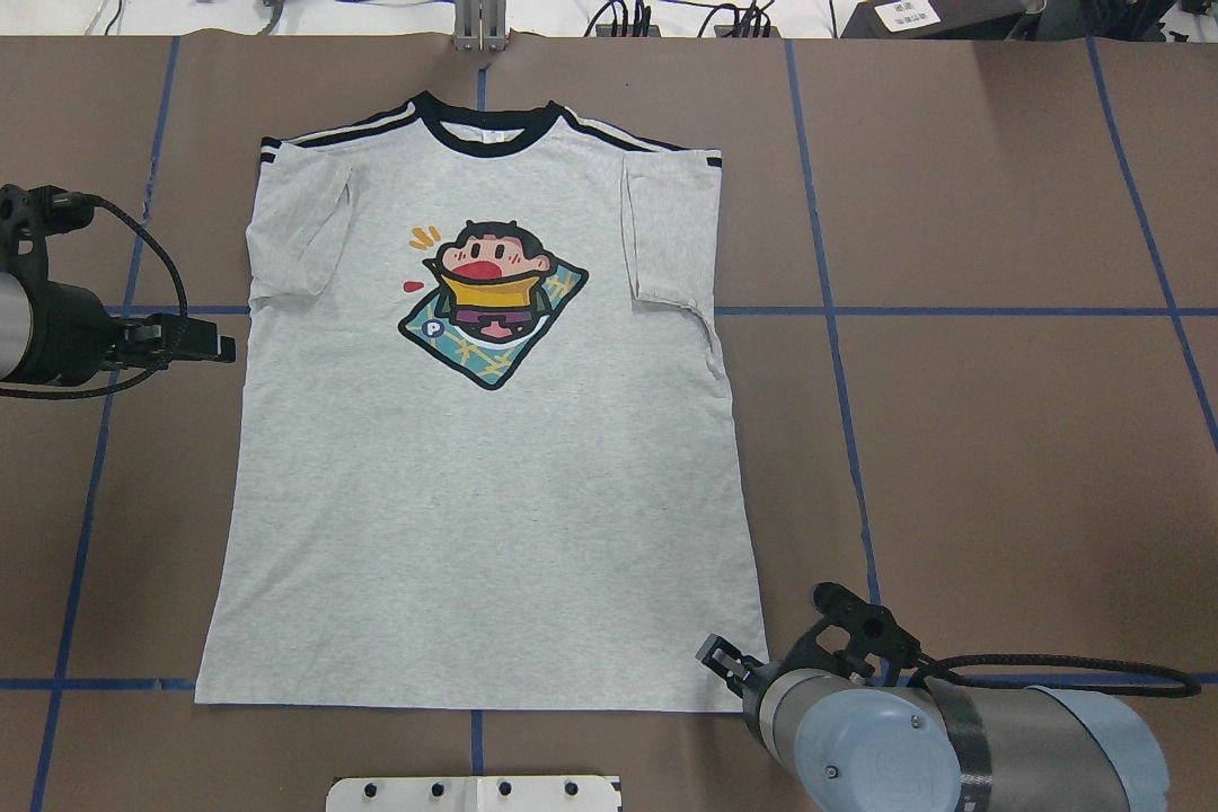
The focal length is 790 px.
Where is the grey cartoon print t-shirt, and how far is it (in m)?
(483, 450), 0.839 m
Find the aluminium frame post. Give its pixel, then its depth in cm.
(479, 25), 98.8 cm
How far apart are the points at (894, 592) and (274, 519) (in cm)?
63.2
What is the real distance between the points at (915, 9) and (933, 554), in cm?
79.0
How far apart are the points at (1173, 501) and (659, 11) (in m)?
0.91
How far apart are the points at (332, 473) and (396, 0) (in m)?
0.79
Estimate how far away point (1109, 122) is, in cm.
100.8
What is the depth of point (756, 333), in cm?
89.4
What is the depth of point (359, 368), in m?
0.87
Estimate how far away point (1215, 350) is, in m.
0.90
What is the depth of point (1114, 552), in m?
0.81
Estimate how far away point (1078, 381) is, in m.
0.88
